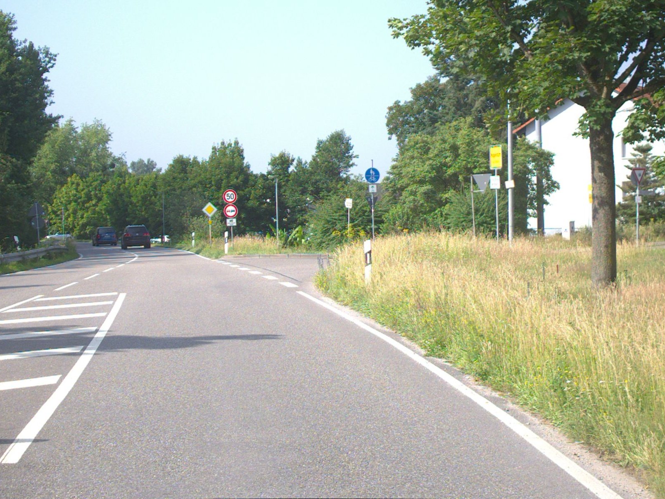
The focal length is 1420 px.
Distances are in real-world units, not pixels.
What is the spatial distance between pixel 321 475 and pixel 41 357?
21.8 ft

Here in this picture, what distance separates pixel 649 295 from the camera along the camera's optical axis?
16382 millimetres

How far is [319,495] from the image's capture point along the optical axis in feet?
24.5

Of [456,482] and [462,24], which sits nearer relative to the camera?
[456,482]

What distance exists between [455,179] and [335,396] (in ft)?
175

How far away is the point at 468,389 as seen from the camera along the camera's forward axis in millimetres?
11845

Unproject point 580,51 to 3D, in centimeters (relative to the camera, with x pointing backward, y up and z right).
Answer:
(-2080, 286, 360)

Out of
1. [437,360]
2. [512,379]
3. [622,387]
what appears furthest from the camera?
[437,360]

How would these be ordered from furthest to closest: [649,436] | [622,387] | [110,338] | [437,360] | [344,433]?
[110,338]
[437,360]
[622,387]
[344,433]
[649,436]

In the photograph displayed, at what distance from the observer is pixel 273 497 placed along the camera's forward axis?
747cm

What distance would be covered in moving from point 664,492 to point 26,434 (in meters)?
4.08

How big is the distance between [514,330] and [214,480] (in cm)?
642

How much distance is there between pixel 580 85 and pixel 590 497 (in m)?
13.8

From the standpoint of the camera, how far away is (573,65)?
67.0ft

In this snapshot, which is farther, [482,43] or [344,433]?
[482,43]

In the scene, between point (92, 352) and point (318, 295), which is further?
point (318, 295)

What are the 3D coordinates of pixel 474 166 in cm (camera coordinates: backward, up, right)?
(-6234, 362, 618)

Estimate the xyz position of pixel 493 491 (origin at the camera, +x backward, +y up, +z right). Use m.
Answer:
(-7.57, -1.27, 0.85)

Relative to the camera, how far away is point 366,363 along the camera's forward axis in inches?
538

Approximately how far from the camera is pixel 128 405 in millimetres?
10675

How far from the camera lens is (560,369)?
1092cm

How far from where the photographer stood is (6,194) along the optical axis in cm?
7841

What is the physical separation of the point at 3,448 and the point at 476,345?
258 inches
